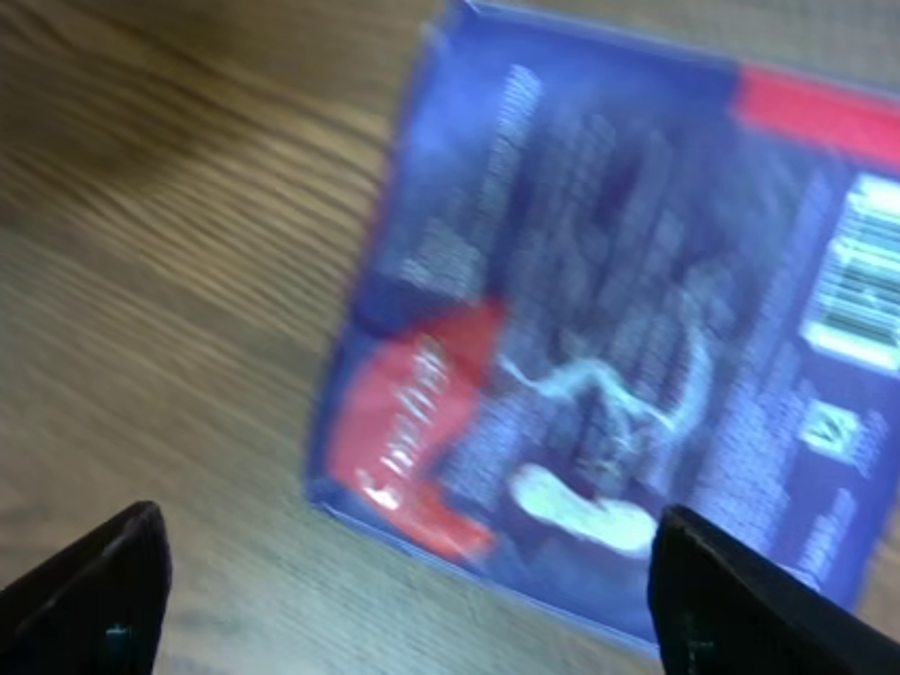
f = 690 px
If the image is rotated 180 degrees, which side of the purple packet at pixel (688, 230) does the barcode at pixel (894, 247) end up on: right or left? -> left
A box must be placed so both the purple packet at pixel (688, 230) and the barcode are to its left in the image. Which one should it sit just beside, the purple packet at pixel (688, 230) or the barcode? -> the barcode
